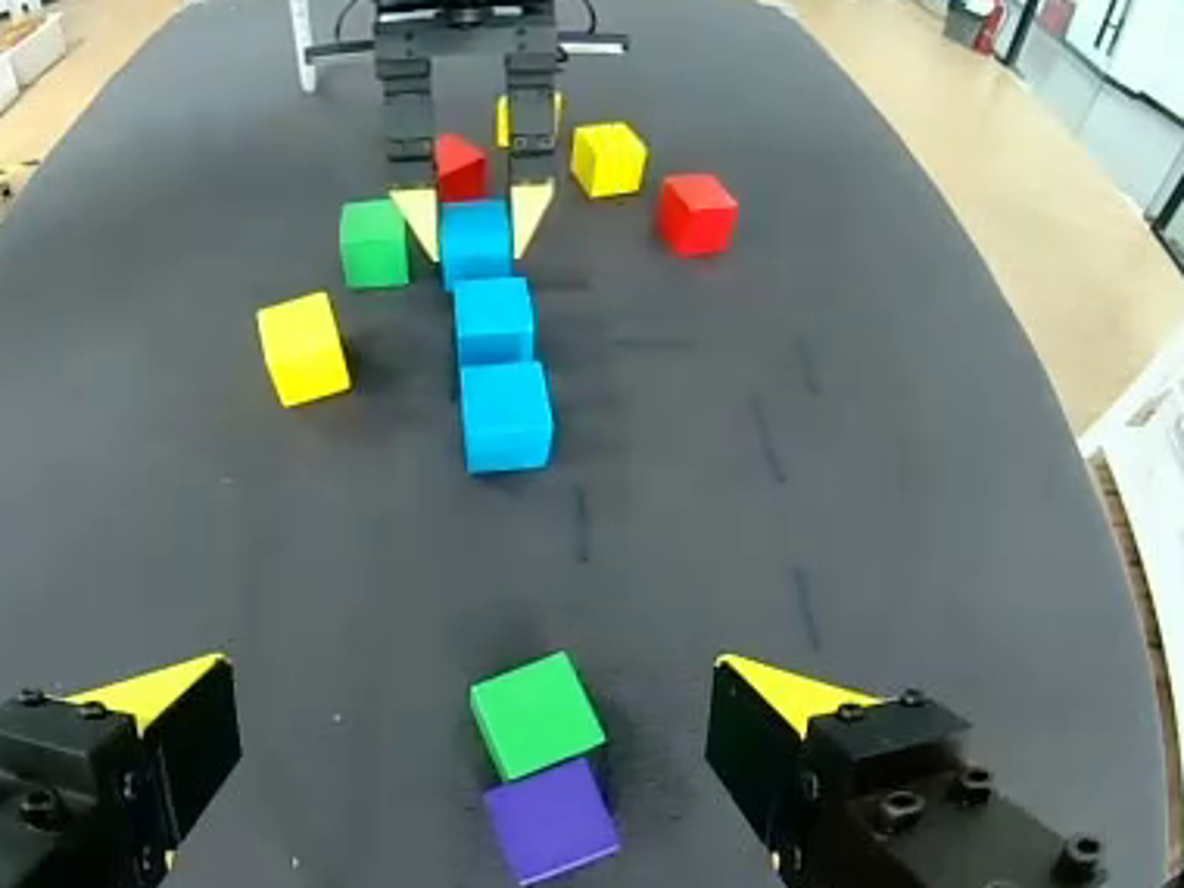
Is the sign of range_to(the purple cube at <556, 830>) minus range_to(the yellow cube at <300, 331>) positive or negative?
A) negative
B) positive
A)
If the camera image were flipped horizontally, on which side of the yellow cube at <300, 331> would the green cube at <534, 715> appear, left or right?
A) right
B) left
B)
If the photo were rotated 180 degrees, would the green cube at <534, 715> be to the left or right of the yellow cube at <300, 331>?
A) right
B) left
B)
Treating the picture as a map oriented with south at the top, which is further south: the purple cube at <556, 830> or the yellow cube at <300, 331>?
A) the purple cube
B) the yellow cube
B)
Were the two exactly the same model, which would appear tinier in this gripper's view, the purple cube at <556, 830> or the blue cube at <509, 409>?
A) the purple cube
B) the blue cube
B)
